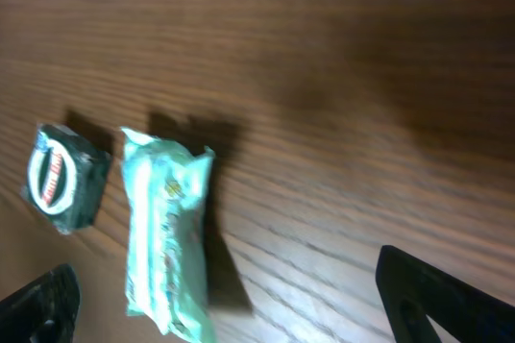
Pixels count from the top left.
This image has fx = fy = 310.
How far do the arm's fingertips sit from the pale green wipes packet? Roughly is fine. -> Distance is 7 cm.
